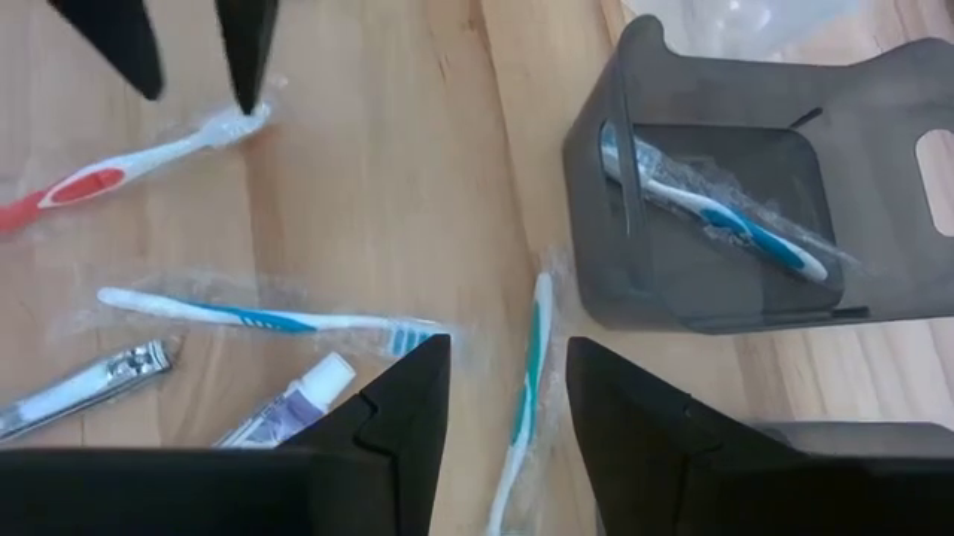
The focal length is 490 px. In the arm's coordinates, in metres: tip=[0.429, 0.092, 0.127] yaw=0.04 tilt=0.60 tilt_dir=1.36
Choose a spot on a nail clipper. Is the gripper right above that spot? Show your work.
Nail clipper: at (82, 389)
Going straight down, the gripper lands at: (447, 367)
Error right in the image ≈ -0.155 m
Error up in the image ≈ -0.012 m
Image right, in the arm's axes = (cos(yaw), sin(yaw)) = (cos(0.04), sin(0.04)) = (0.999, 0.040)
Image up, in the arm's axes = (-sin(yaw), cos(yaw)) = (-0.040, 0.999)
Move = error right · image right + error up · image up = -0.155 · (0.999, 0.040) + (-0.012) · (-0.040, 0.999) = (-0.154, -0.018) m
Goal = tip + move = (0.429, 0.092) + (-0.154, -0.018) = (0.275, 0.074) m
Length of the move = √((-0.154)² + (-0.018)²) = 0.155 m
Lined up (within 0.02 m)? 0.155 ≥ 0.02, so no
